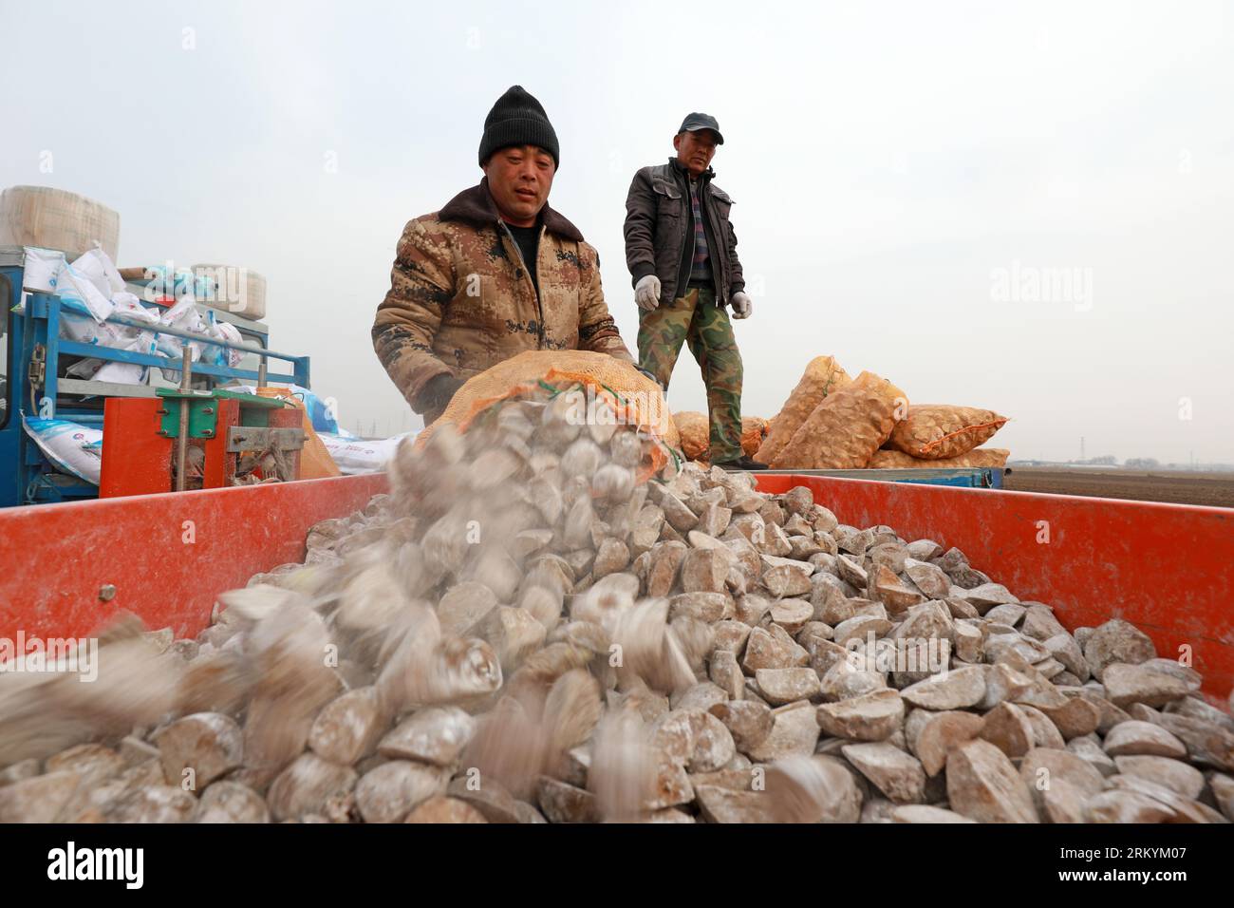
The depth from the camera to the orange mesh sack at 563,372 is 1.57 m.
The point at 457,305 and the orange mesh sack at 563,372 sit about 0.68 m from each other.
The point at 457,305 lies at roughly 2.08 m from the camera.
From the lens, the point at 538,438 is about 1.46 m away.
